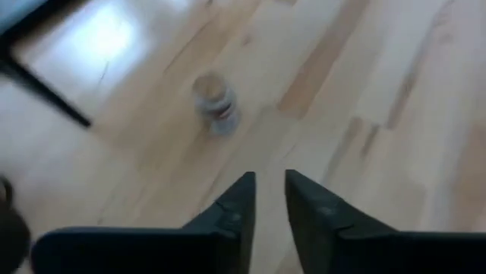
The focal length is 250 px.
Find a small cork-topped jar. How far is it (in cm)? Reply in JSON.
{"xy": [215, 96], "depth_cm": 21.5}
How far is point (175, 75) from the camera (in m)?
0.303
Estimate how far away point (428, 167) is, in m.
0.232
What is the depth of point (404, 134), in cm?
24.8
